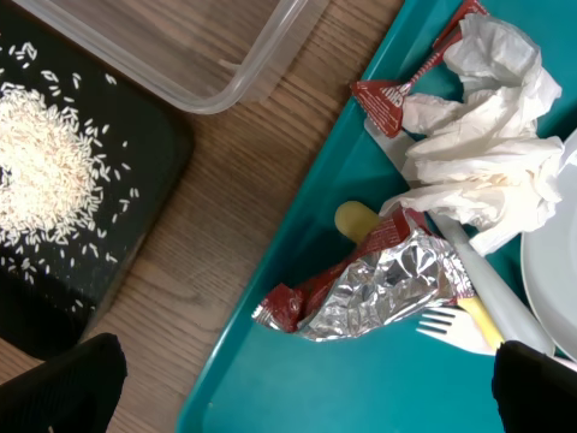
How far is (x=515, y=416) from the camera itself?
0.083 metres

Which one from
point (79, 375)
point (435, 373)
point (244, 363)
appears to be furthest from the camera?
point (244, 363)

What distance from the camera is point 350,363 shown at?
0.267 metres

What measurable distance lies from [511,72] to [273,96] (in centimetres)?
13.1

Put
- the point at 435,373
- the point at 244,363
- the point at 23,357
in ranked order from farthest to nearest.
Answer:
the point at 23,357
the point at 244,363
the point at 435,373

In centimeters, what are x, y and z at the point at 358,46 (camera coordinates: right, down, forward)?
(4.2, -10.0, 22.7)

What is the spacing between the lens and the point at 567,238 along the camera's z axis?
0.222 meters

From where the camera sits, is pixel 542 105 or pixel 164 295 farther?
pixel 164 295

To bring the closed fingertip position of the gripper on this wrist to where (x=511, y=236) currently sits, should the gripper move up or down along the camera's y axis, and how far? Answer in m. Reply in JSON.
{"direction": "up", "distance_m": 0.024}

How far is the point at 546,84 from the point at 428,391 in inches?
7.99

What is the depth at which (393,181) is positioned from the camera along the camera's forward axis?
23.7 centimetres

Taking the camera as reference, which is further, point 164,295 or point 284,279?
point 164,295

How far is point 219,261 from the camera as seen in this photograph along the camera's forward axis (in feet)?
0.889

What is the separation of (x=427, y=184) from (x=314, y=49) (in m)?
0.106

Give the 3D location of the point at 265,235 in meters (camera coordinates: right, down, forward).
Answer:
(-0.015, 0.012, 0.262)

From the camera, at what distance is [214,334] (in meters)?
0.284

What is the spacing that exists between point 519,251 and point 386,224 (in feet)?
0.359

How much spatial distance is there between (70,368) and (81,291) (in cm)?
24.1

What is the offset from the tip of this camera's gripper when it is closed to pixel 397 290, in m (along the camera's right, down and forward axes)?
(0.049, 0.002, 0.094)

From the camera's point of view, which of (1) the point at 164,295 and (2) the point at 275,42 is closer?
(2) the point at 275,42

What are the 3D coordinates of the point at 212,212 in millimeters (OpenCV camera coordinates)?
(-50, -3, 264)

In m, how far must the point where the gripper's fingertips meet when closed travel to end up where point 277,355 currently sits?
0.192

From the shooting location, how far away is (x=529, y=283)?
220mm

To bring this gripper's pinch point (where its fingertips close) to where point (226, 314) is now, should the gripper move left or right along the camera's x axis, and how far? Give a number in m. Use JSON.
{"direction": "left", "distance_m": 0.048}

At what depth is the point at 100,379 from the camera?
8.7cm

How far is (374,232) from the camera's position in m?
0.183

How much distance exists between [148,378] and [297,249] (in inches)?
6.21
